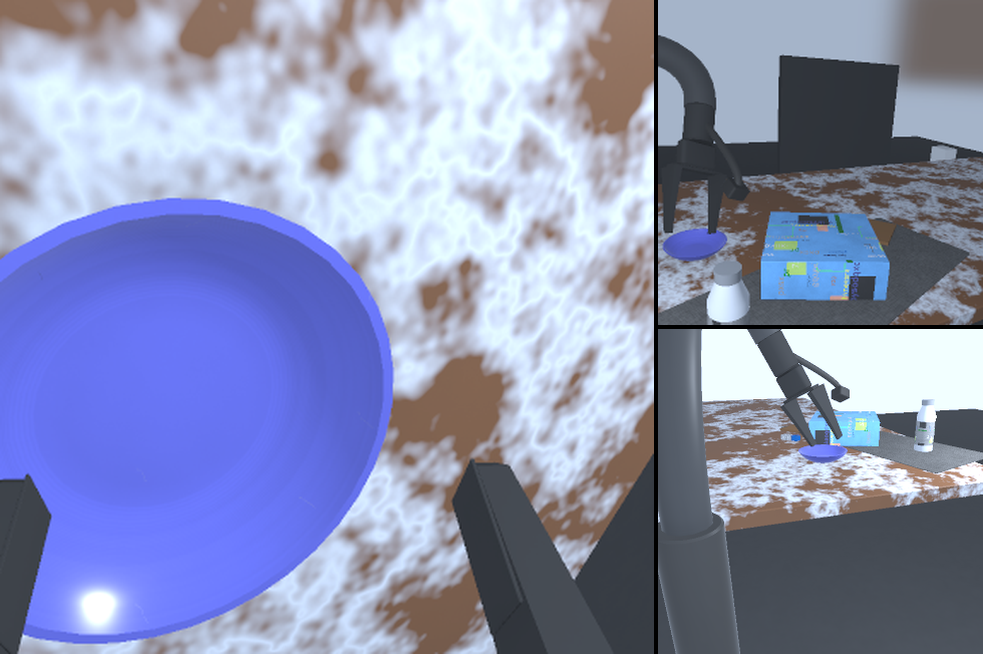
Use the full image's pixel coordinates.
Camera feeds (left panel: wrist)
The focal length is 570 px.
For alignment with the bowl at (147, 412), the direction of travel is left.
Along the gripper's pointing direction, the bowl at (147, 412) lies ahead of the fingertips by thirty-one millimetres.
